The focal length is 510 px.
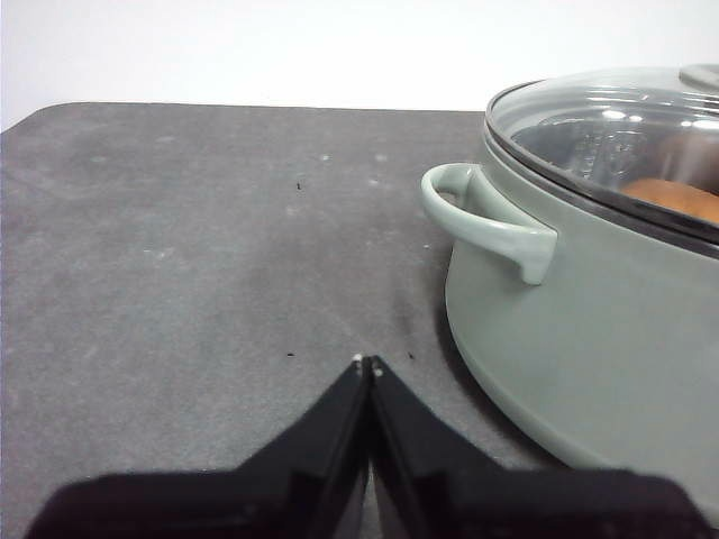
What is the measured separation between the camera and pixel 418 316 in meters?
0.344

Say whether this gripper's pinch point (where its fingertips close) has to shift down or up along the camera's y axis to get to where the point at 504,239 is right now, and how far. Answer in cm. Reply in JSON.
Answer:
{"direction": "up", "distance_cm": 3.9}

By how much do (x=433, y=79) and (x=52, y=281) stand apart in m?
0.570

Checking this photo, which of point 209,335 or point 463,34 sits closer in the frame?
point 209,335

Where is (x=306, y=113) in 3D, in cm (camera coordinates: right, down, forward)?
(-8.6, -21.9, 71.5)

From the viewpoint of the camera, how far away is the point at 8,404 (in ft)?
0.875

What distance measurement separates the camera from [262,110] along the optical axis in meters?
0.721

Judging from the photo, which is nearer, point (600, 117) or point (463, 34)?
point (600, 117)

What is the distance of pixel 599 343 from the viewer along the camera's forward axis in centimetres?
19.4

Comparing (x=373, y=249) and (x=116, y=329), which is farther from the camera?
(x=373, y=249)

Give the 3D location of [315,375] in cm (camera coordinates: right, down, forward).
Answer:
(-3.0, 6.1, 29.4)

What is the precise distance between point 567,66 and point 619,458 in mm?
679

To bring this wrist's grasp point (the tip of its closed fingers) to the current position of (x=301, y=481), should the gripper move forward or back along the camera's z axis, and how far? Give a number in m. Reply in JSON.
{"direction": "back", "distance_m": 0.071}

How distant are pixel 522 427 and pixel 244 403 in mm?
144

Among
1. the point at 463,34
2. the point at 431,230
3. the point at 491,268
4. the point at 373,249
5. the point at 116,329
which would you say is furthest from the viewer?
the point at 463,34

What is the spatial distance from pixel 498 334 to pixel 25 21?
750 millimetres

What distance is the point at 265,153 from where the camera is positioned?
0.583 m

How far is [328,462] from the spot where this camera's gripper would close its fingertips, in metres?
0.052

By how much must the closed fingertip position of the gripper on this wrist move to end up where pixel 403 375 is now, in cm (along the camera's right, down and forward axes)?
(2.1, 3.5, 16.5)

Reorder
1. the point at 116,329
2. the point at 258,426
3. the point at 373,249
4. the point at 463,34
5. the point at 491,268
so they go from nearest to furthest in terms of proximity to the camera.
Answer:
the point at 491,268, the point at 258,426, the point at 116,329, the point at 373,249, the point at 463,34

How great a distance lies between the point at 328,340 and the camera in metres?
0.319

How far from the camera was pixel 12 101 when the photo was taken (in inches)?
28.05

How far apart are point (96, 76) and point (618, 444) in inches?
30.16

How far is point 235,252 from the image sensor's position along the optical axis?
0.401 meters

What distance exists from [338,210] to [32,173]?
30.9 centimetres

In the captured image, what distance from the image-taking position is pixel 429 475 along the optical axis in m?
0.065

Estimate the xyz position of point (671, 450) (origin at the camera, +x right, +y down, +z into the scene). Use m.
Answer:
(0.112, 0.067, 0.188)
